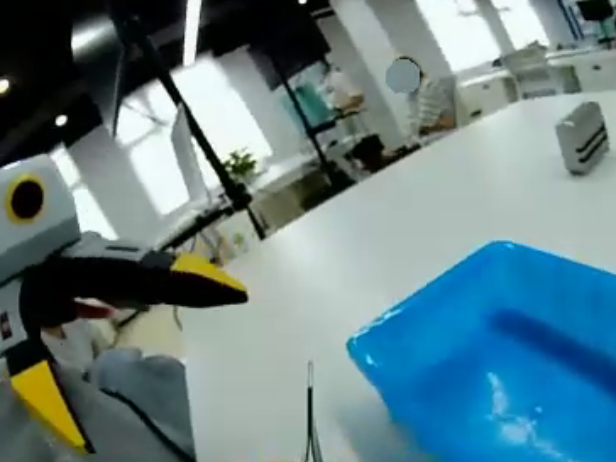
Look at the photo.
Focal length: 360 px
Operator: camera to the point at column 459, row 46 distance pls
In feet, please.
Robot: About 15 ft.
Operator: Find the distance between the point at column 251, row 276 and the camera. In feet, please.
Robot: About 2 ft.
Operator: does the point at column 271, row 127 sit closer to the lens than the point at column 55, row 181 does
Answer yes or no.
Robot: No.
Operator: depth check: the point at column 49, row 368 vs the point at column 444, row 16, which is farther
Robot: The point at column 444, row 16.
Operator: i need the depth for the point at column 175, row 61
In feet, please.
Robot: About 13 ft.
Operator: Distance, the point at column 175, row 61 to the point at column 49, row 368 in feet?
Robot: About 16 ft.
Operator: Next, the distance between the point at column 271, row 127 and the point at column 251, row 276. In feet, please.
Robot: About 14 ft.
